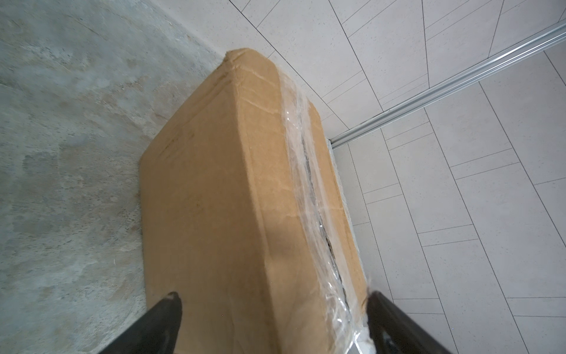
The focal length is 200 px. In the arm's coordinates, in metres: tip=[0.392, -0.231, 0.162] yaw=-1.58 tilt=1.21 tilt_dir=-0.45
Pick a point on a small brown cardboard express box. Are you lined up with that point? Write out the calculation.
Small brown cardboard express box: at (227, 251)
Where the gripper would land, going straight down: (265, 303)
Gap right in the picture ≈ -0.011 m
Gap up in the picture ≈ 0.025 m
Picture right, in the arm's axes = (cos(yaw), sin(yaw)) = (cos(-1.58), sin(-1.58)) = (-0.009, -1.000)
Picture up, in the arm's axes = (-sin(yaw), cos(yaw)) = (1.000, -0.009)
Move = gap right × picture right + gap up × picture up = -0.011 × (-0.009, -1.000) + 0.025 × (1.000, -0.009) = (0.025, 0.011) m
New position = tip + move = (0.392, -0.231) + (0.025, 0.011) = (0.417, -0.220) m
Distance to move = √(0.025² + 0.011²) = 0.027 m
Lined up (within 0.02 m)? 0.027 ≥ 0.02, so no
